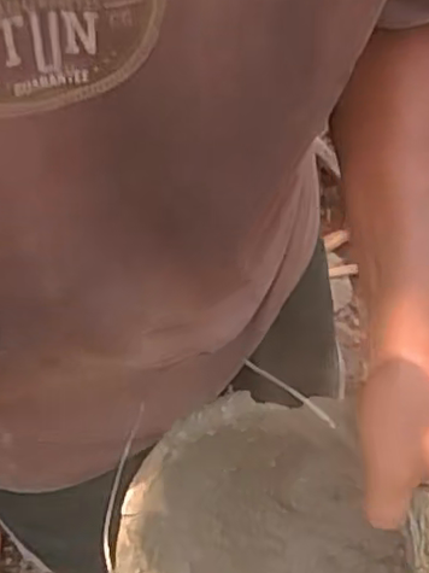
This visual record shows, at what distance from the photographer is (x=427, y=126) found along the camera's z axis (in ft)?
1.225

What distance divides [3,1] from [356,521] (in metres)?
0.497

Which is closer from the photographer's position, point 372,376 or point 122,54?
point 122,54

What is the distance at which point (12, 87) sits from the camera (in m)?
0.257

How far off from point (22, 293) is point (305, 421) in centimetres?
21.7

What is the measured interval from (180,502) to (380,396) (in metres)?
0.215

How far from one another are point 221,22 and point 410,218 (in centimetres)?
14.6

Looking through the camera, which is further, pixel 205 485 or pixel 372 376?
pixel 205 485

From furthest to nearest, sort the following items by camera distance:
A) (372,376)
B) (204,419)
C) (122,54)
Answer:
(204,419), (372,376), (122,54)

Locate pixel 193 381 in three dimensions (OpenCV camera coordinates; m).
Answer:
(-0.015, 0.071, 0.559)

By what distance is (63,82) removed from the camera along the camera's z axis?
0.867 feet

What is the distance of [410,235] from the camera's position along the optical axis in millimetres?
370

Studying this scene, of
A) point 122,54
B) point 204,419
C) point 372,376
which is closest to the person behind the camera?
point 122,54

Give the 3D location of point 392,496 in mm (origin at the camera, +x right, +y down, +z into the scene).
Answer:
(91, 107, 372)

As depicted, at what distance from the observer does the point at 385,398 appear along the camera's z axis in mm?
375

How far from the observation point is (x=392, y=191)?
37.7 centimetres

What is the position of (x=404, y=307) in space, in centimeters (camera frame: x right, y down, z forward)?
(9.3, 1.0, 37.1)

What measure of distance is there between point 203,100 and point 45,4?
0.071 meters

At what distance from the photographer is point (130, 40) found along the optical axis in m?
0.256

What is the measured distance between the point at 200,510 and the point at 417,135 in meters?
0.320

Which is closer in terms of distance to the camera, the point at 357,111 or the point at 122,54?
the point at 122,54

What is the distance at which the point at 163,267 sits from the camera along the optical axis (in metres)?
0.375

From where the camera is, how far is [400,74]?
380mm
